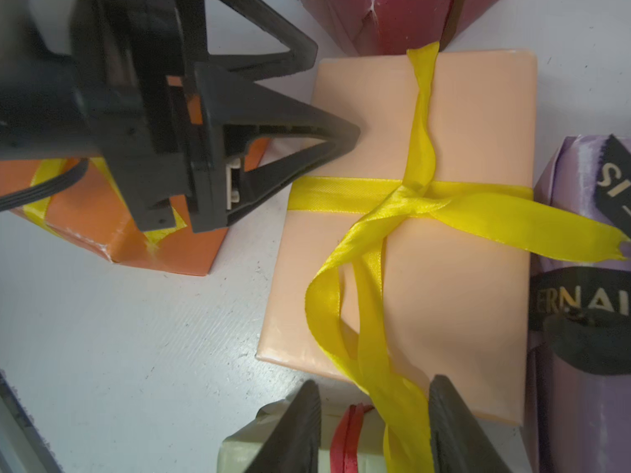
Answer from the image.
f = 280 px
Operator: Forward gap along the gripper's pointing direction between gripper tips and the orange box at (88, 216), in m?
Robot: 0.085 meters
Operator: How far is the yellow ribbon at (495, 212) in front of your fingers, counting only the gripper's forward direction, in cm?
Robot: 5.4 centimeters
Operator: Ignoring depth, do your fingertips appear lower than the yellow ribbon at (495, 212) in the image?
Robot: Yes
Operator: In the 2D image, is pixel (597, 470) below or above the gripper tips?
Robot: Below
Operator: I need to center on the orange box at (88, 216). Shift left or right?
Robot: Left
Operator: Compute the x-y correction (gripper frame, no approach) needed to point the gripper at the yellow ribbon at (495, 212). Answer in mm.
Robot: 59 millimeters to the right, 39 millimeters up
